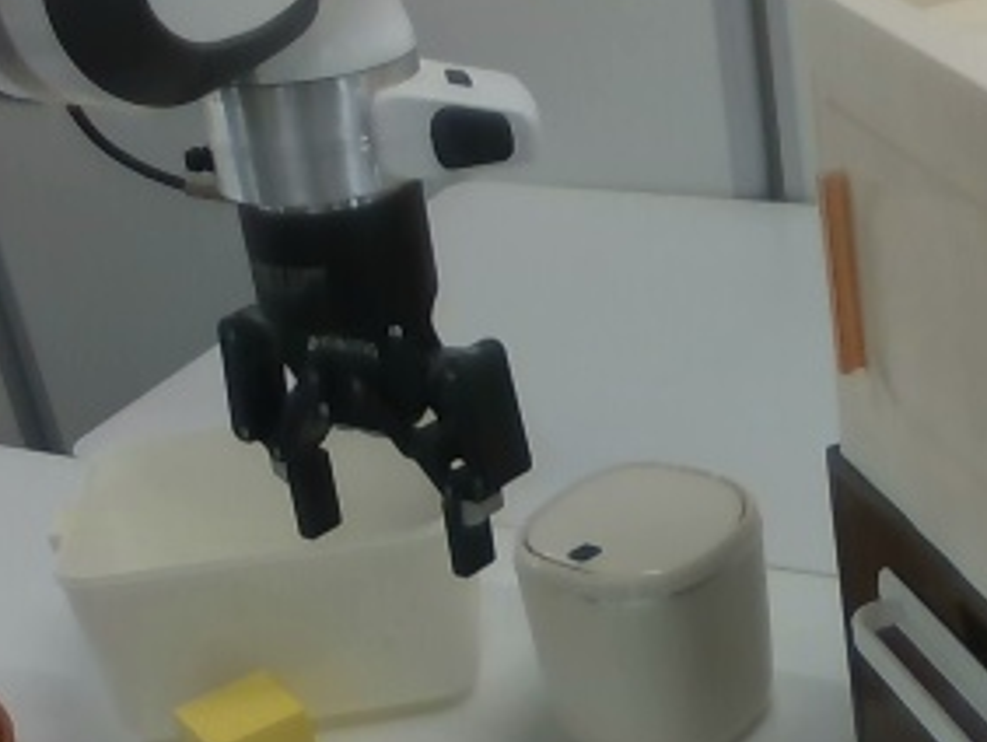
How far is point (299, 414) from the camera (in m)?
0.909
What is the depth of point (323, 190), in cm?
81.6
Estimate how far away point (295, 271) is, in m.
0.840
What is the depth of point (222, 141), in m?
0.820
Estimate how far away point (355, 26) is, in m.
0.798
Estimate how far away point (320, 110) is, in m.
0.801
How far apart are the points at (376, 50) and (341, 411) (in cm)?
16.0
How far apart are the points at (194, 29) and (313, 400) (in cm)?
20.4
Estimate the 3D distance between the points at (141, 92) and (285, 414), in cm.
20.4
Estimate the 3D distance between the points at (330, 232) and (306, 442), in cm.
13.5
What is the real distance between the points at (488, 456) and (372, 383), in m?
0.059
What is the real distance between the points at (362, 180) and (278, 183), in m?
0.032
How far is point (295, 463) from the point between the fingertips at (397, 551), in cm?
6.0
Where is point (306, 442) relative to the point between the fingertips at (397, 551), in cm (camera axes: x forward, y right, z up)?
0.3, -4.1, 4.8
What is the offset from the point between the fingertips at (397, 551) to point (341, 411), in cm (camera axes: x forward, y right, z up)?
-3.9, -1.8, 5.7
